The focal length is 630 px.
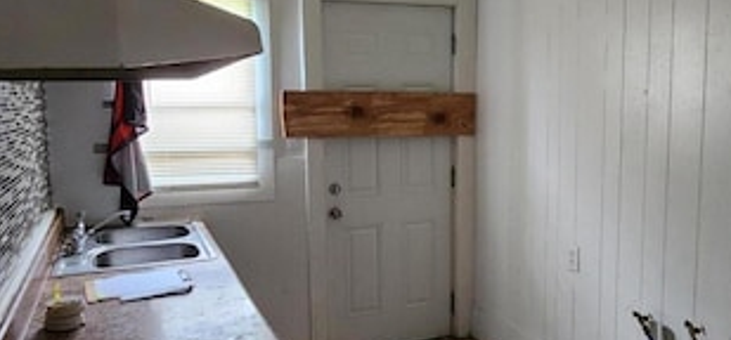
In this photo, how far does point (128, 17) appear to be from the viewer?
0.54 metres

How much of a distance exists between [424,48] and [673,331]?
199 centimetres

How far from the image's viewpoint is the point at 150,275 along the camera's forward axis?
218 centimetres

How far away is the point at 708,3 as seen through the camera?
7.10 ft

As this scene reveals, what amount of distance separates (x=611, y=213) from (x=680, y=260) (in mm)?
397

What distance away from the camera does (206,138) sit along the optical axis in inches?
129

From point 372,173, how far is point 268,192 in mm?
598

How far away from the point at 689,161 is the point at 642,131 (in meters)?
0.25

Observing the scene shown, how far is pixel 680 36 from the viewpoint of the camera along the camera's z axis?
2276mm

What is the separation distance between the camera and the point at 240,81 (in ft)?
10.8

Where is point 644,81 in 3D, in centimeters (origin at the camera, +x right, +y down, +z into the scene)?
(111, -35, 245)

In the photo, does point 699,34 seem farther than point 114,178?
No

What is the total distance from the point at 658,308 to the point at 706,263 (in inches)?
12.0

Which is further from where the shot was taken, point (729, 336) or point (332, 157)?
point (332, 157)

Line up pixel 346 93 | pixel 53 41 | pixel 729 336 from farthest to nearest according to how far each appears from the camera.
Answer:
pixel 346 93 > pixel 729 336 > pixel 53 41

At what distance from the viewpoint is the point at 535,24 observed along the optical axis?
3117mm

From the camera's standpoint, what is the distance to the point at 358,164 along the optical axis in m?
3.52

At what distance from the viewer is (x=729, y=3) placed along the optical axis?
209cm

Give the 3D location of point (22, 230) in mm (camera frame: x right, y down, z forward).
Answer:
(-1133, 200, 2113)

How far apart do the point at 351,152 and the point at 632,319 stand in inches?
66.1

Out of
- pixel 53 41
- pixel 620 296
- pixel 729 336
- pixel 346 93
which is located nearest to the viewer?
pixel 53 41

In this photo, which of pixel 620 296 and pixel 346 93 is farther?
pixel 346 93

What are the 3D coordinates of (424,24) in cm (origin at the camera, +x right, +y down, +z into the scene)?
(34, -83, 357)
